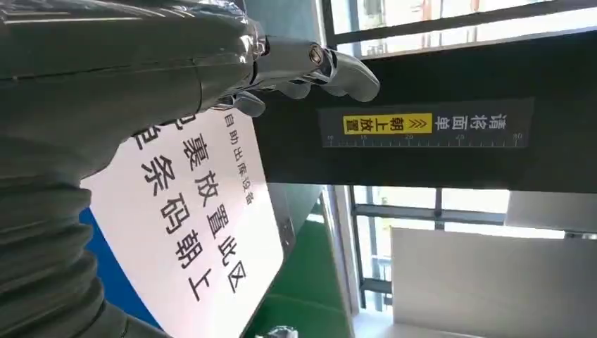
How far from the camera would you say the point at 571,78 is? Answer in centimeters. roughly 24.9 cm
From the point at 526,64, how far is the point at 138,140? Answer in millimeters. roughly 330 mm
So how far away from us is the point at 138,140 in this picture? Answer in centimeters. roughly 23.6 cm
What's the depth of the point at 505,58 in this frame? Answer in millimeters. roughly 261 mm
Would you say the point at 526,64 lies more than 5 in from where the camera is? yes
